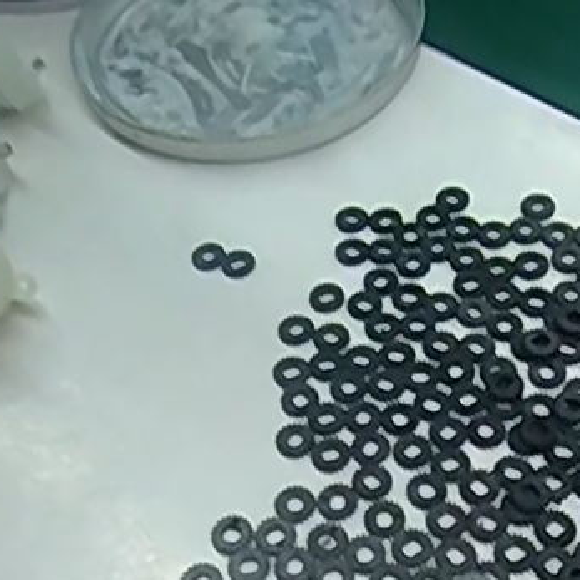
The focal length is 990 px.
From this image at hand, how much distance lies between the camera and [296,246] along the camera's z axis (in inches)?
12.42

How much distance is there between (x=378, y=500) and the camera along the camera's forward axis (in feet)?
0.84

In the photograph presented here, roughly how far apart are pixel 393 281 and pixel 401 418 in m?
0.05

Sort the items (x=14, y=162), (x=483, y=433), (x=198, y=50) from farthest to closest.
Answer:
(x=198, y=50), (x=14, y=162), (x=483, y=433)

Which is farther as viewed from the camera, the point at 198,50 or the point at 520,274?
the point at 198,50

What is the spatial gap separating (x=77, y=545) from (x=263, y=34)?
0.22 meters

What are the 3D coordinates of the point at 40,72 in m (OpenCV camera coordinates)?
(-0.091, -0.079, 0.378)

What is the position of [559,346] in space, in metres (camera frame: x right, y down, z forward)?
(0.077, 0.016, 0.281)

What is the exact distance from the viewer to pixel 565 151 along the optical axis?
333 millimetres

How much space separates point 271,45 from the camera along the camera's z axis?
0.39 metres

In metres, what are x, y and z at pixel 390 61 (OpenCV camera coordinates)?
(0.038, -0.085, 0.375)

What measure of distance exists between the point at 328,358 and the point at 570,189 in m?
0.10

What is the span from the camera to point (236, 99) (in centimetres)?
37.5

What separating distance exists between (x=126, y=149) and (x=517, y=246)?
0.465 feet

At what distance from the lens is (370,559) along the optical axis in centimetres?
24.5

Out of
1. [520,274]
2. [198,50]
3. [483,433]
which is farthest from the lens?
[198,50]

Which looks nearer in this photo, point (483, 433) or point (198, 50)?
point (483, 433)

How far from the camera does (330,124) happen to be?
0.36 metres

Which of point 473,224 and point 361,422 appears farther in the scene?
point 473,224

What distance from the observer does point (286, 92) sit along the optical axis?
0.37 meters

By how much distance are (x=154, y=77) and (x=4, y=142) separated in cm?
6.9

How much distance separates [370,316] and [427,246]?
34 millimetres

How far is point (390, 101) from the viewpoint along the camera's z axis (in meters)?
0.36
